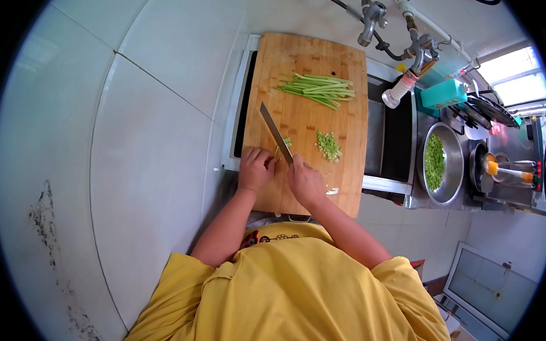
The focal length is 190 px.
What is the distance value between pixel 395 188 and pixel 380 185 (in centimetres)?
6.7

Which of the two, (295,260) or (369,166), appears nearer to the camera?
(295,260)

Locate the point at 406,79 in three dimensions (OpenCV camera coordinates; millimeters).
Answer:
(270, -187, 273)

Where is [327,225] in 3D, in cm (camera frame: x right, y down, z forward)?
(11.1, 11.2, 35.8)

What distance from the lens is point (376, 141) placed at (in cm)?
72.3

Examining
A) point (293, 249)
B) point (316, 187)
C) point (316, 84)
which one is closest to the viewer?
point (293, 249)

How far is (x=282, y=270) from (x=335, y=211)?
0.171 m

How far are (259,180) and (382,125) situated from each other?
0.636 metres

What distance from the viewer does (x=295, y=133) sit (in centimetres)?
50.2

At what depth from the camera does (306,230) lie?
16.04 inches

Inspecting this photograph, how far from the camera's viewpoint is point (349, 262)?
0.787 ft

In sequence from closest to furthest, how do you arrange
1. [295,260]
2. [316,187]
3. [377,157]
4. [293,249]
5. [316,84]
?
[295,260], [293,249], [316,187], [316,84], [377,157]

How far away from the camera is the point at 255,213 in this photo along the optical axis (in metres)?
0.598

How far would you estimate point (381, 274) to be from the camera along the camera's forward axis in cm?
24.9

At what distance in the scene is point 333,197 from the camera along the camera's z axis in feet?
1.674

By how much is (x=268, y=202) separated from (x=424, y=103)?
69.6 cm

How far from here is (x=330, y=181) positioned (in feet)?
1.684

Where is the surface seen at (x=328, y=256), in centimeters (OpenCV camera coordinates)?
(9.0, 14.1, 27.4)

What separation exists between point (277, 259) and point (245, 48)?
1.961 ft

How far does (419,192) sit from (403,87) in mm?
453

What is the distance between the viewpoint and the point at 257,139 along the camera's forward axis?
0.499m

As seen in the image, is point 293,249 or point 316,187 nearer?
point 293,249
